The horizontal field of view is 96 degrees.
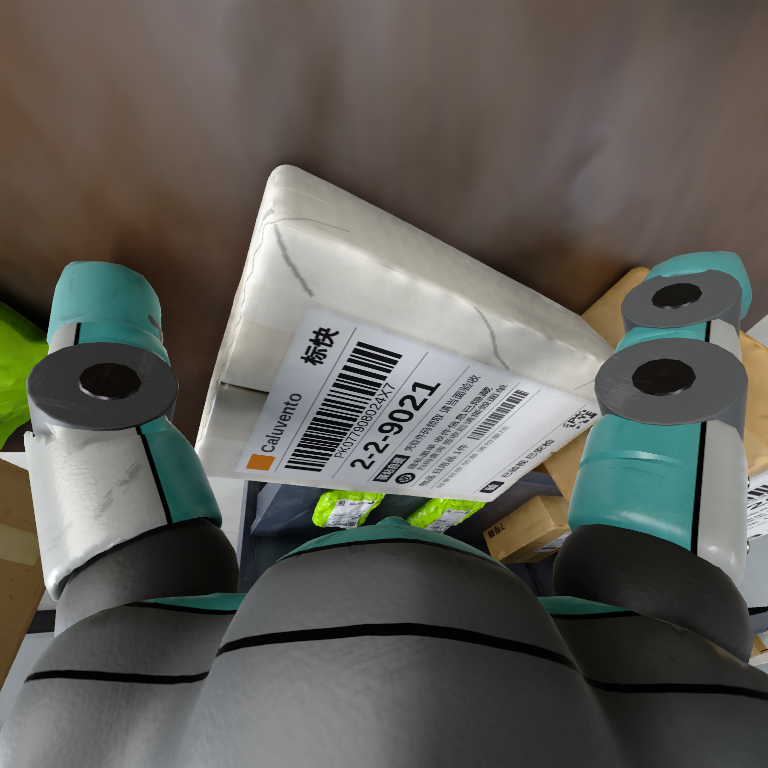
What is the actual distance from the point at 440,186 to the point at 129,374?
10.7 centimetres

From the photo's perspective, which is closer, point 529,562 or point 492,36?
point 492,36

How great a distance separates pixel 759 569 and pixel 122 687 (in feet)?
9.156

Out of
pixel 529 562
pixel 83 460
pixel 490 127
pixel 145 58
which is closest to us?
pixel 83 460

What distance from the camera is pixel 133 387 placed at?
2.64 inches

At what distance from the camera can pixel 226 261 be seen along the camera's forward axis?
12.1cm

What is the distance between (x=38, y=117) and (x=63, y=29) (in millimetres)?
22

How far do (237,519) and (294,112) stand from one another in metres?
1.953

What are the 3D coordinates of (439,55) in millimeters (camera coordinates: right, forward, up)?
(15, 92, 89)

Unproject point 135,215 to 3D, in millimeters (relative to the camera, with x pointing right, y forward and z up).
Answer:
(-77, 106, 52)

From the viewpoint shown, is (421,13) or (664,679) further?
(421,13)

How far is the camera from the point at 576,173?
0.121 metres

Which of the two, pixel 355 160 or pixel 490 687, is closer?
pixel 490 687

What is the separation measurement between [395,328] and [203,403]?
0.120 metres

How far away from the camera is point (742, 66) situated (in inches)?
4.23

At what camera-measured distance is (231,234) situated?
0.115m

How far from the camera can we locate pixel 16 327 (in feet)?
0.358

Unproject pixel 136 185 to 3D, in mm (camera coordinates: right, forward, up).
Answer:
(-73, 100, 58)

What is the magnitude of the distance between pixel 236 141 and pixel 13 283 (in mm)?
89

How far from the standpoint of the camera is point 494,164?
4.50 inches

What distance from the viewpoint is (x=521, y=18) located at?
0.296 ft

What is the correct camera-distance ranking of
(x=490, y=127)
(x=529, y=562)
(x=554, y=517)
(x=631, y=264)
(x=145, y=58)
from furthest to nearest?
1. (x=529, y=562)
2. (x=554, y=517)
3. (x=631, y=264)
4. (x=490, y=127)
5. (x=145, y=58)

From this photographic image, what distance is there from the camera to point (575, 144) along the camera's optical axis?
0.376 ft
